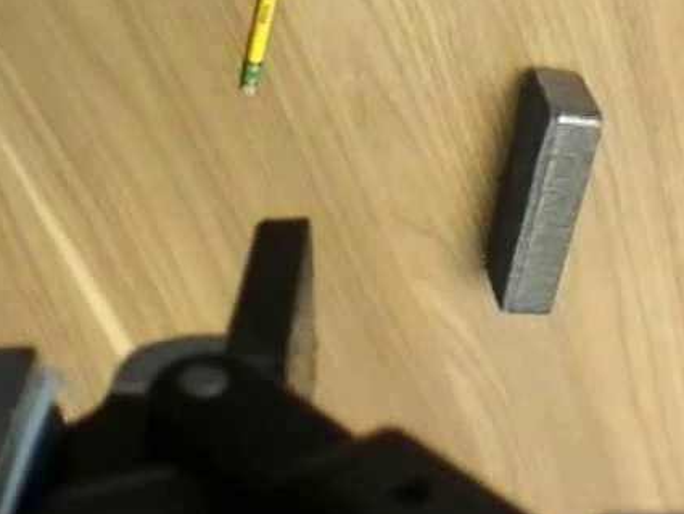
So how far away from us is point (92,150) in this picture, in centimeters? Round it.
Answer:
Approximately 63 cm.
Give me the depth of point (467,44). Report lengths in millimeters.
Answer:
Estimated at 605 mm.
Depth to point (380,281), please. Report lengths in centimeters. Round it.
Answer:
That's 69 cm.
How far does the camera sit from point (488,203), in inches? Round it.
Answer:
Roughly 26 in from the viewpoint.
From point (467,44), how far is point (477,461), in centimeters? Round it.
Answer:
The distance is about 30 cm.
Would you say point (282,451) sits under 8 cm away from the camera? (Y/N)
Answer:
N
